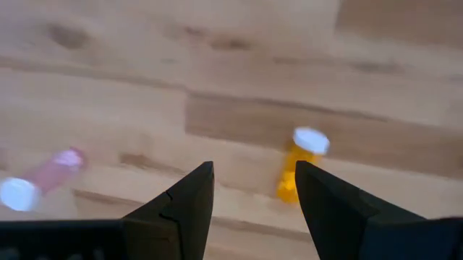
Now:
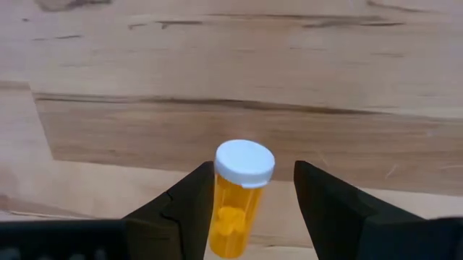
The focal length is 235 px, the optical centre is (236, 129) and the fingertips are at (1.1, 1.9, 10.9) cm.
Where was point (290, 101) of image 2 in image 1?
[343, 108]
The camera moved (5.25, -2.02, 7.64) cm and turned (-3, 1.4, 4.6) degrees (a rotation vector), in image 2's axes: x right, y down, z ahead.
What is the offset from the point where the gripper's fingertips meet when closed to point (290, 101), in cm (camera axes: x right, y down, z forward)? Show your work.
In image 1: (343, 108)
Lens distortion: small
Without the rotation = (343, 108) rotated by (3, -1.4, -4.6) degrees = (334, 88)
Shift in x = 334 − 290 = 44 px
Pixels from centre = 334 − 236 = 98 px
Depth = (focal length × move right − pixels from centre × move ahead) / shift = (235 × 5.25 − 98 × 7.64) / 44 = (1233.75 − 748.72) / 44 = 485.03 / 44 = 11.0 cm
Right of the camera = (x − centre x) × depth / focal length = (290 − 236) × 11.0 / 235 = 2.5 cm
Down from the camera = (y − centre y) × depth / focal length = (101 − 129) × 11.0 / 235 = -1.3 cm
Offset = (right, down, depth) − fingertips = (2.5, -1.3, 11.0) − (1.1, 1.9, 10.9) = (1.4, -3.2, 0.1) cm
Would the fingertips close on that exact spot? no
